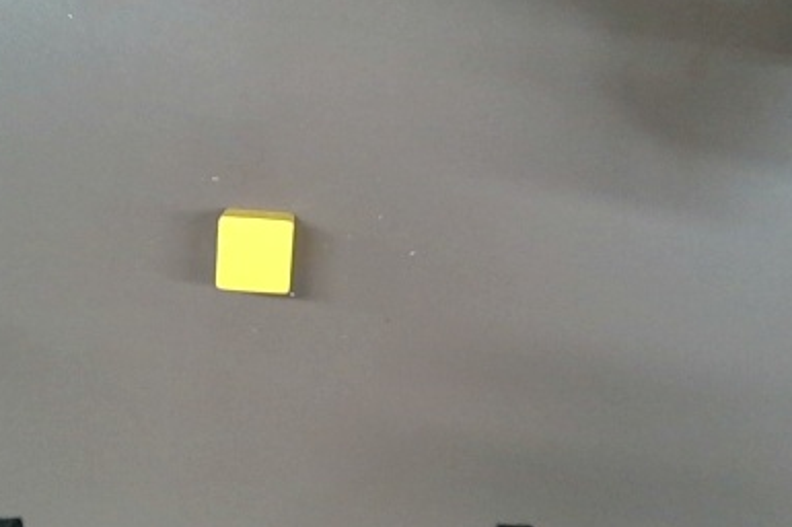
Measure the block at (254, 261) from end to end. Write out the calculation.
Real size ≈ 5.3 cm
Edges: (252, 291), (258, 210)
Size in pixels = √((258 - 252)² + (291 - 210)²) = 81 px
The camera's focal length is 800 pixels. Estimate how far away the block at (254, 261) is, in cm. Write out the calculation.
Distance = focal length × real size / size in pixels = 800 × 5.3 / 81 = 52.3 cm
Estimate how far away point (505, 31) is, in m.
0.552
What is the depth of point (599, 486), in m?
0.608
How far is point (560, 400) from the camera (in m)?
0.597
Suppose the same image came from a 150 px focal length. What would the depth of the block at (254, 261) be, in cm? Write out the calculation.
Distance = focal length × real size / size in pixels = 150 × 5.3 / 81 = 9.8 cm
